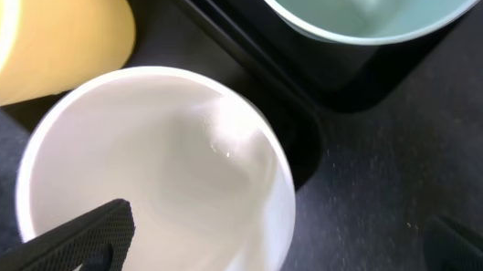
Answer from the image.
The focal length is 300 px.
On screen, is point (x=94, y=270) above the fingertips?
no
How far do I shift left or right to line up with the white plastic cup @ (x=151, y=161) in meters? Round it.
left: 0.06
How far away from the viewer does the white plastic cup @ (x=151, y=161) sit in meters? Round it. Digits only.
0.14
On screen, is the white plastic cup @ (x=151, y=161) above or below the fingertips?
above
